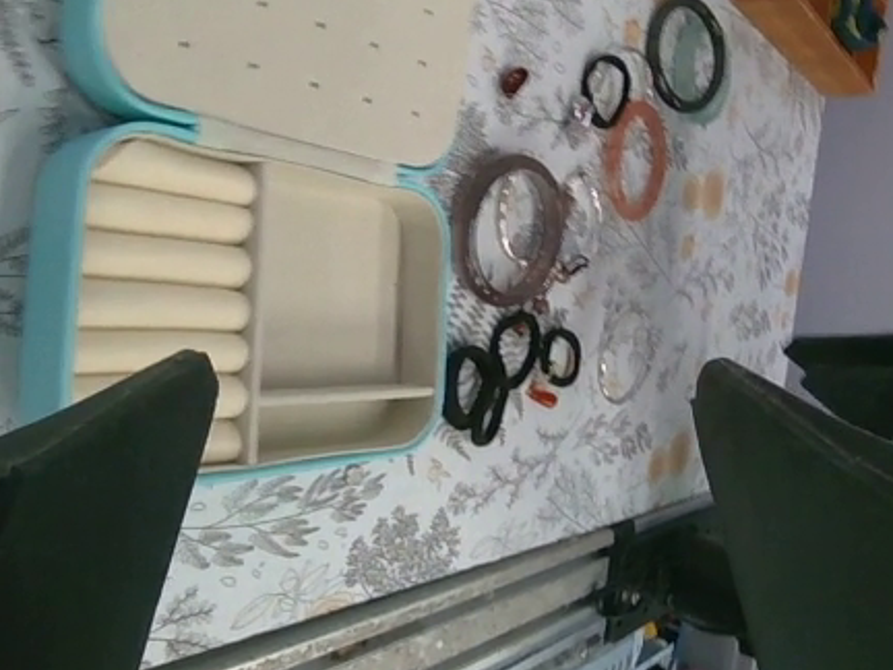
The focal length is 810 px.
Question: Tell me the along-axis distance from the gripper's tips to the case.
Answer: 156 millimetres

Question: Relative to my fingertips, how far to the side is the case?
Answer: 60 millimetres to the left

